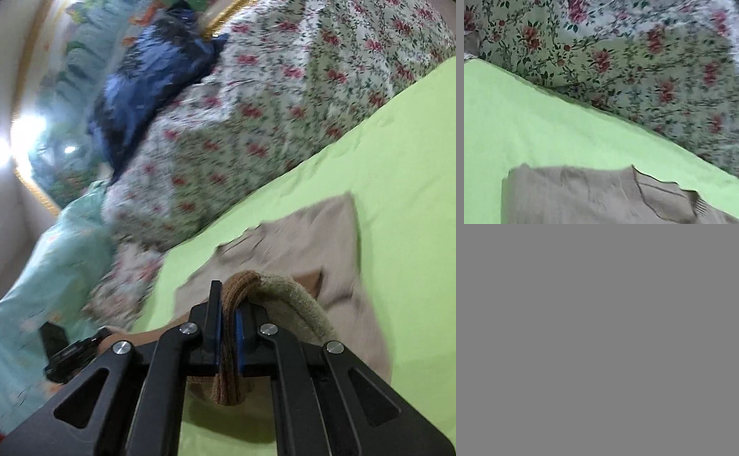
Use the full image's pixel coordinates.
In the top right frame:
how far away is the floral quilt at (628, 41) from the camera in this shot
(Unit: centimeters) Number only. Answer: 45.8
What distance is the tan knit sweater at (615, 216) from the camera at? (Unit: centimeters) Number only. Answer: 33.6
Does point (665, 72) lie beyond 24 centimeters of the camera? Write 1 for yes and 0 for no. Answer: 1
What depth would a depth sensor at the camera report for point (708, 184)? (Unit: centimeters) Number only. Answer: 52.9
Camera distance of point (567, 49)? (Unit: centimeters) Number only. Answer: 46.1
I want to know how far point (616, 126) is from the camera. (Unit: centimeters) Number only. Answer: 51.5
